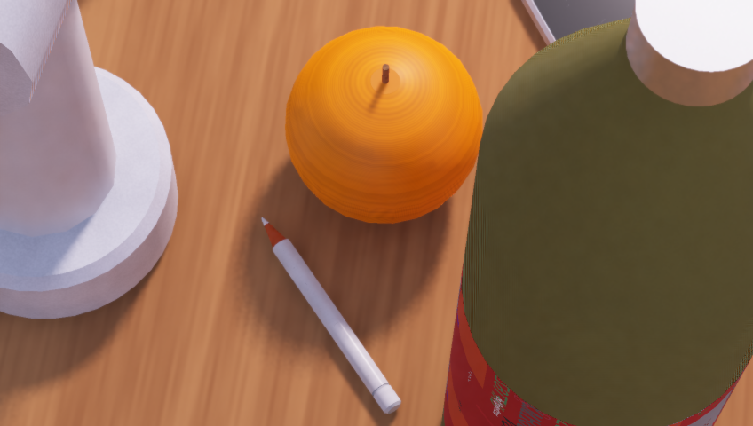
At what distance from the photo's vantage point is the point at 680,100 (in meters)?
0.407

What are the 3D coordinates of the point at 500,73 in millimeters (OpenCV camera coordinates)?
(50, -56, 748)

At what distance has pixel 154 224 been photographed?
0.684 meters

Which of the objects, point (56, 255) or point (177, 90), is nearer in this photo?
point (56, 255)

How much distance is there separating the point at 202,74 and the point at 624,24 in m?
0.334

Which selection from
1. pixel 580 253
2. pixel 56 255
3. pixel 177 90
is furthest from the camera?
pixel 177 90

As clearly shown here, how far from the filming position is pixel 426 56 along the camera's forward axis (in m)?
0.677

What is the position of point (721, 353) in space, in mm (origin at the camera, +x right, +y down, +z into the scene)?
(88, 36, 479)

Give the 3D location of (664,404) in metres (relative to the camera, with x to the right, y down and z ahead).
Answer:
(0.078, 0.052, 0.504)

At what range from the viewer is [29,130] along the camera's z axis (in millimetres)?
605

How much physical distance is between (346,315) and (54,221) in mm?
115

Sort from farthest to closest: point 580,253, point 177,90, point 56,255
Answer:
point 177,90
point 56,255
point 580,253

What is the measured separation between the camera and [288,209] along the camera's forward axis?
72.2 cm

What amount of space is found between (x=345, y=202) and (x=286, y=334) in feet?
0.188

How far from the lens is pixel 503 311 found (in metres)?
0.490

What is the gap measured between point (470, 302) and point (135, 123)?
0.217m

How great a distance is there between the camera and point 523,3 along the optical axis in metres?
0.759

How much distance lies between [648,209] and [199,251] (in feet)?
1.022

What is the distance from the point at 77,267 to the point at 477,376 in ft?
0.611

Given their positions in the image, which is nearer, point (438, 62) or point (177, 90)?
point (438, 62)

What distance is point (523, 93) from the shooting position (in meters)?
0.463

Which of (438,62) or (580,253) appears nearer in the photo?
(580,253)

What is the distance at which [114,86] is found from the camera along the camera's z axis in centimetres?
70.3
